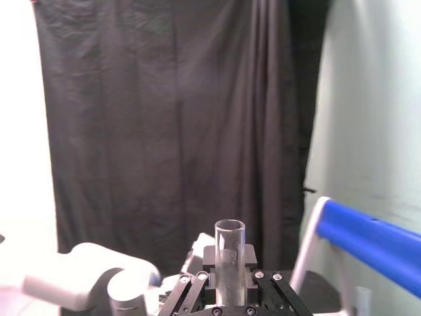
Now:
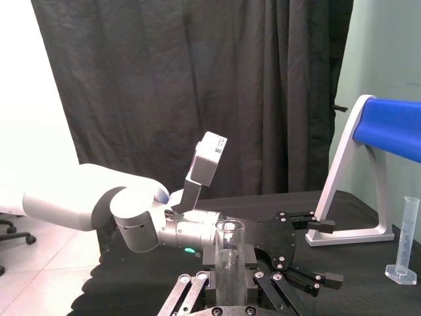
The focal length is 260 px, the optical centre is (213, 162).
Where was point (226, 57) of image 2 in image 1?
[211, 139]
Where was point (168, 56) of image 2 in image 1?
[160, 133]
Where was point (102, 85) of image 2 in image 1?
[95, 153]
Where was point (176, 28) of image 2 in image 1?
[169, 111]
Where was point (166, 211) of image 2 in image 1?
[160, 296]
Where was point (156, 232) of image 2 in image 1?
[147, 313]
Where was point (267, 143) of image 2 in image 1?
[245, 219]
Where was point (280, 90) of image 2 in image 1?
[258, 173]
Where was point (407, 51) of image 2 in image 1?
[360, 150]
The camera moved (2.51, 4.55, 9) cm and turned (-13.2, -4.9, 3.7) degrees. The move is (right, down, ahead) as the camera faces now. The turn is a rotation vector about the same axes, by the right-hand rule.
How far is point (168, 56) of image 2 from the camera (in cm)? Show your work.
In image 1: (160, 133)
Lens distortion: small
Without the rotation = (160, 133) rotated by (13.2, 4.9, -3.7) degrees = (177, 74)
Parallax in y = 74 - 56 = 18 px
Pixels from centre = 74 - 162 = -88 px
Depth = (focal length * move down - pixels from centre * move ahead) / parallax = (260 * 4.55 - (-88) * 9) / 18 = (1183 - (-792)) / 18 = 1975 / 18 = 109.7 cm
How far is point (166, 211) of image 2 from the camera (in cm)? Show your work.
In image 1: (160, 296)
Lens distortion: small
Without the rotation = (160, 296) rotated by (13.2, 4.9, -3.7) degrees = (192, 228)
Parallax in x = 192 - 166 = 26 px
Pixels from centre = 192 - 213 = -21 px
Depth = (focal length * move right - pixels from centre * move ahead) / parallax = (260 * 2.51 - (-21) * 9) / 26 = (652.6 - (-189)) / 26 = 841.6 / 26 = 32.4 cm
